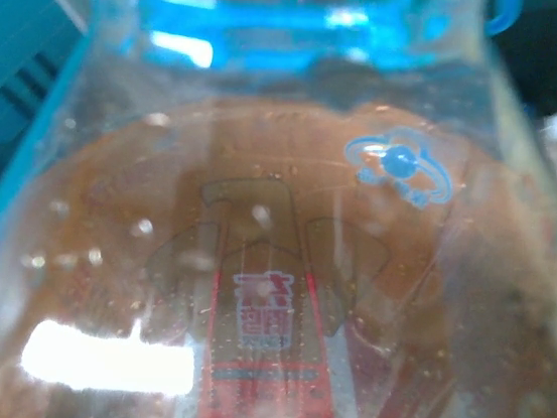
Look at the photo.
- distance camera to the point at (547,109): 502 millimeters
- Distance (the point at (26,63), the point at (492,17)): 702 millimeters
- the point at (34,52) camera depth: 664 millimeters
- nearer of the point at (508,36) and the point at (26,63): The point at (508,36)
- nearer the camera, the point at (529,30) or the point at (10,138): The point at (529,30)
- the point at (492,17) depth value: 447 millimeters
